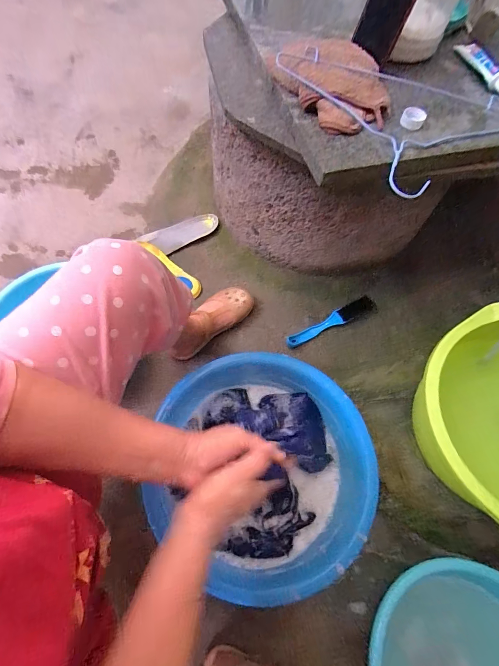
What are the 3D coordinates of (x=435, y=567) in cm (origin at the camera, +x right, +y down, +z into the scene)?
(33.2, 41.8, 57.2)

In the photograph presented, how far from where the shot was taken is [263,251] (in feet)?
2.737

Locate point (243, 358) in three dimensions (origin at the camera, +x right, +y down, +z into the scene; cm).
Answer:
(-1.2, 4.9, 62.0)

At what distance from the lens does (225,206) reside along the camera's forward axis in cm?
85.7

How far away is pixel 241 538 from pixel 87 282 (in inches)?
18.69

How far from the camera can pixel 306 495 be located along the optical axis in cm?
59.9

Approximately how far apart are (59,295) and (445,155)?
569 millimetres

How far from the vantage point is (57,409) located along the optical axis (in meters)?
0.288

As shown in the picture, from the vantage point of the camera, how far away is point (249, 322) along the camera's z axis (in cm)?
82.6

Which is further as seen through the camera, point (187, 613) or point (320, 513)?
point (320, 513)

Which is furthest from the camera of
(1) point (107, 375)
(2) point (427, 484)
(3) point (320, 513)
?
(2) point (427, 484)

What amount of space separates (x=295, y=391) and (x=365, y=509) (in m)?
0.237

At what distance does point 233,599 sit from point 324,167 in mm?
655

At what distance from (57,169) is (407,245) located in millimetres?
1085

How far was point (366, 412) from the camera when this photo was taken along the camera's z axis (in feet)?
2.430

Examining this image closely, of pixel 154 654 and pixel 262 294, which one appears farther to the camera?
pixel 262 294

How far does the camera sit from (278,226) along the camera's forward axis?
0.747 metres

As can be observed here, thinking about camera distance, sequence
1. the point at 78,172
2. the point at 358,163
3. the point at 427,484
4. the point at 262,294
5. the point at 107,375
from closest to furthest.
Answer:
the point at 107,375
the point at 358,163
the point at 427,484
the point at 262,294
the point at 78,172

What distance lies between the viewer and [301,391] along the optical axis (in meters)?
0.648

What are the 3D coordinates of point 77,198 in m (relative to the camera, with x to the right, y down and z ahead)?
(-0.548, -0.425, 1.024)

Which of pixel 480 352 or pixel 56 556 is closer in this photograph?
pixel 56 556

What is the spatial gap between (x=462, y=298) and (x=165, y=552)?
79.5cm

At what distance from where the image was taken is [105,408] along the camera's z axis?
312mm
